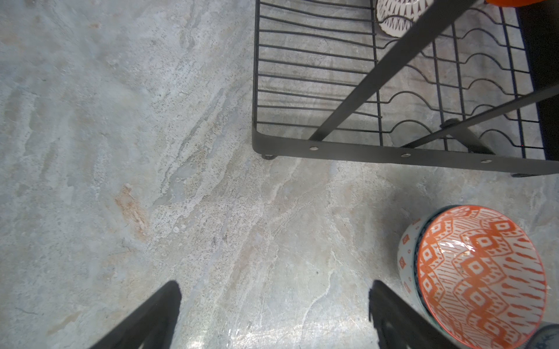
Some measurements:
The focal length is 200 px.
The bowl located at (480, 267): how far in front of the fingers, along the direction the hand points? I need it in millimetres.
Close to 85 millimetres.
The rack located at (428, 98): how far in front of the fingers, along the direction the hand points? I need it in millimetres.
Close to 230 millimetres.
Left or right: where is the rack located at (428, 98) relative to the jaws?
Hmm, right.
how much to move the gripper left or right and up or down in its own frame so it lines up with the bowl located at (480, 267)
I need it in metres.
To line the gripper up with the bowl located at (480, 267) in its own frame, it should move 0.223 metres to the right and 0.089 metres down.
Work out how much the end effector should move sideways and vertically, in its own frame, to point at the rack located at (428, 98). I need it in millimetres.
Move the gripper 216 millimetres to the right and 57 millimetres up.
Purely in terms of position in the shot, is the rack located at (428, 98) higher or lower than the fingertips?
In the shot, the rack located at (428, 98) appears higher than the fingertips.
